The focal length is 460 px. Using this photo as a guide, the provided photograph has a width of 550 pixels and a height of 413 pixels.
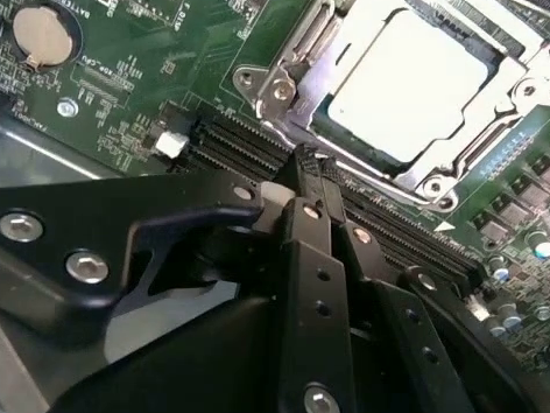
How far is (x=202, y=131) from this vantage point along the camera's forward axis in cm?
16.8

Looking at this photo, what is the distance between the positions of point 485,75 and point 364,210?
0.224 ft

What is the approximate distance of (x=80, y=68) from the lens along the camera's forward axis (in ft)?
0.54

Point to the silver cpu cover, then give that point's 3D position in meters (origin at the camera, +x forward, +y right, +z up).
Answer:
(308,39), at (0.149, 0.011, 0.054)

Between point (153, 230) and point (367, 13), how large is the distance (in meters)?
0.10

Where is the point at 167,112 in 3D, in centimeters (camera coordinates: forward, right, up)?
(17.2, -4.0, 3.5)

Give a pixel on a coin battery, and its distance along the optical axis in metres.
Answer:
(42,34), 0.154 metres

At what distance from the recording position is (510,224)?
0.19 m

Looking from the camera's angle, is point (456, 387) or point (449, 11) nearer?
point (456, 387)

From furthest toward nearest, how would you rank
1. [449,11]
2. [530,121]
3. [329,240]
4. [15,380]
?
[530,121] > [449,11] > [329,240] > [15,380]

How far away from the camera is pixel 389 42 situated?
14.6cm

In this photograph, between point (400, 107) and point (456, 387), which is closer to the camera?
point (456, 387)

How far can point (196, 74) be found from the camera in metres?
0.16

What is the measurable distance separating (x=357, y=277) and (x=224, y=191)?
3.6 cm

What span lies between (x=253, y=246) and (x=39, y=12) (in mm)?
109

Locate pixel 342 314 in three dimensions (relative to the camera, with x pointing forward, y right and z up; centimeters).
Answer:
(8.4, 1.2, -1.9)

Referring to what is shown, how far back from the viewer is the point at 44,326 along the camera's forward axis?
0.07 metres

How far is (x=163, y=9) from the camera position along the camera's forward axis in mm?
153

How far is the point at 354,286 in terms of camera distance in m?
0.11
